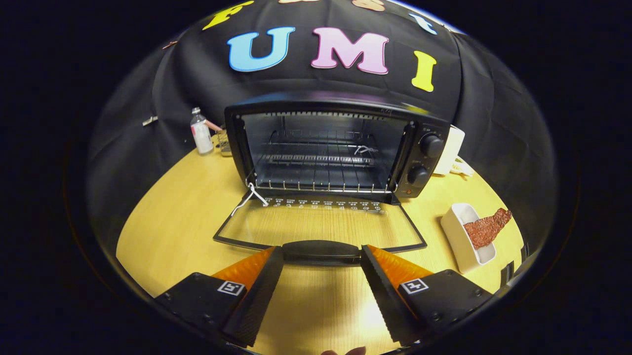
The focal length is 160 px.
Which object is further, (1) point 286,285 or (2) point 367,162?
(2) point 367,162

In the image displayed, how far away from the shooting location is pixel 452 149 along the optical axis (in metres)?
0.314

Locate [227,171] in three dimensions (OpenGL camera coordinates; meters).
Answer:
(-0.244, 0.036, -0.375)

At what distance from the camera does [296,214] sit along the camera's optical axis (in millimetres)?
272

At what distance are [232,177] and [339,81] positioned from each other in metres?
0.622

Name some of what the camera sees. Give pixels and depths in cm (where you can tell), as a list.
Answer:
- black toaster oven [336, 148]
- wire rack [318, 178]
- white rectangular dish [461, 241]
- small plastic bottle [200, 132]: 38.5 cm
- white appliance [451, 150]: 31.6 cm

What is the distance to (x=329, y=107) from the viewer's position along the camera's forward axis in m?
0.177

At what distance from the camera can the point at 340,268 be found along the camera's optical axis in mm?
191

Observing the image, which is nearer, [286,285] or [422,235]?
[286,285]

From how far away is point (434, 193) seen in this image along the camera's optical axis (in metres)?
0.314

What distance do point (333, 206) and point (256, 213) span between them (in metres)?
0.139

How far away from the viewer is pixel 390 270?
8.9 cm

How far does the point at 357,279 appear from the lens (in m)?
0.176

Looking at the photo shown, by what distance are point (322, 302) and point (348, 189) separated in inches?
8.28

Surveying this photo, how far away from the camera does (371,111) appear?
0.579 ft

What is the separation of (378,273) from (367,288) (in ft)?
0.384

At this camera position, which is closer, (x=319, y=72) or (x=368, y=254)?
(x=368, y=254)

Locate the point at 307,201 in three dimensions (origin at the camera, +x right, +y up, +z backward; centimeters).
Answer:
(-2.3, -3.8, -29.4)
